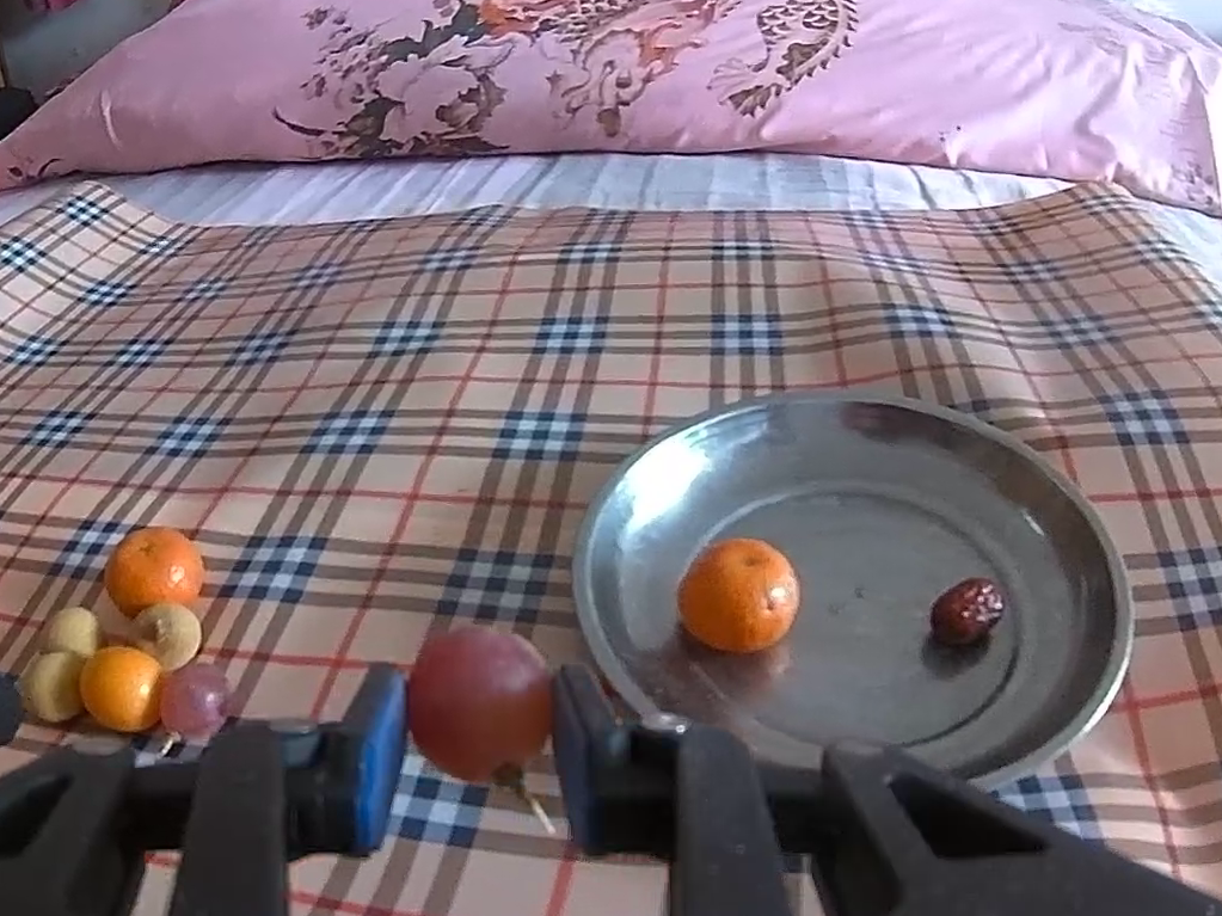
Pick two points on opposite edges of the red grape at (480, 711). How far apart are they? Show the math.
Actual size ≈ 2.5 cm
Edges: (480, 627), (480, 782)
Size in the image = 782 - 627 = 155 px
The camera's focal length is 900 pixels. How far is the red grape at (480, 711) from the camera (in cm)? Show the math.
Depth = focal length * actual size / size in the image = 900 * 2.5 / 155 = 14.5 cm
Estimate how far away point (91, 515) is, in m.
0.425
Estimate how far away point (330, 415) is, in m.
0.473
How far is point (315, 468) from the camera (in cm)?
43.0
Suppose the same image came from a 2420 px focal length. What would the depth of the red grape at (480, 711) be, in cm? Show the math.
Depth = focal length * actual size / size in the image = 2420 * 2.5 / 155 = 39.0 cm
